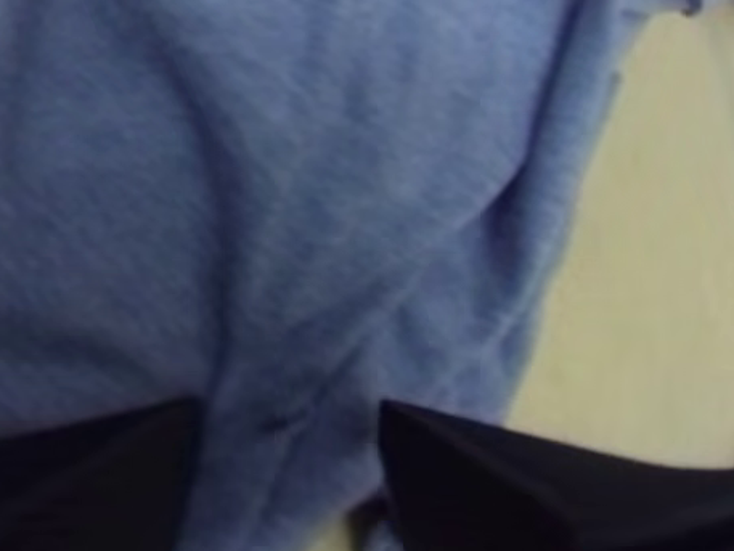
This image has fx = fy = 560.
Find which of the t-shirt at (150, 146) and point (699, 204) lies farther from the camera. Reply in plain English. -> From the camera's viewpoint, the farther of the t-shirt at (150, 146) and point (699, 204) is point (699, 204).
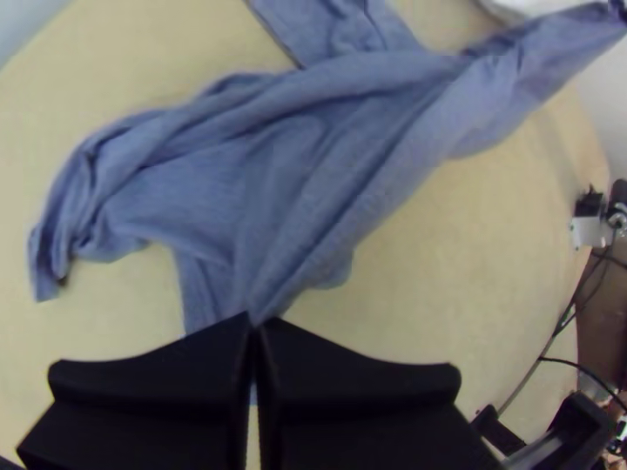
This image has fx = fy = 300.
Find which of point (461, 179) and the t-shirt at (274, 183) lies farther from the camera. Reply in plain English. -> From the camera's viewpoint, the farther of point (461, 179) and the t-shirt at (274, 183) is point (461, 179).
